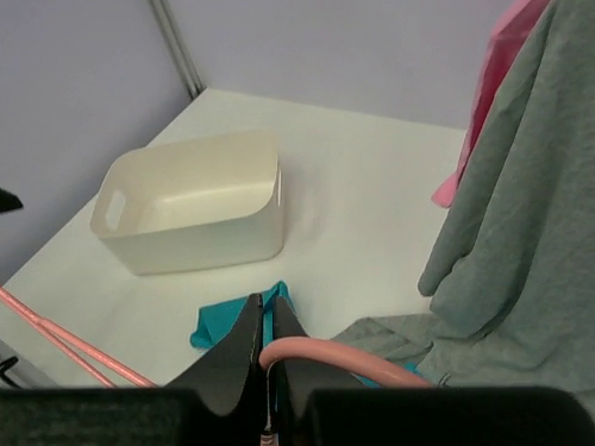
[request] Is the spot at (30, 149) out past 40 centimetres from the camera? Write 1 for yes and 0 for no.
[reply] 1
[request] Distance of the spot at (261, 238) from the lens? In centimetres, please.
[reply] 69 centimetres
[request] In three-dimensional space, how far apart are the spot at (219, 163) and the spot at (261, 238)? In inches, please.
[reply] 8 inches
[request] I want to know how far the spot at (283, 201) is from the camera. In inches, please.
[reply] 32 inches
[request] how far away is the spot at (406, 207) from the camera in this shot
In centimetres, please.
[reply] 75 centimetres
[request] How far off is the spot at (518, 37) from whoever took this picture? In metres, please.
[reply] 0.33 metres
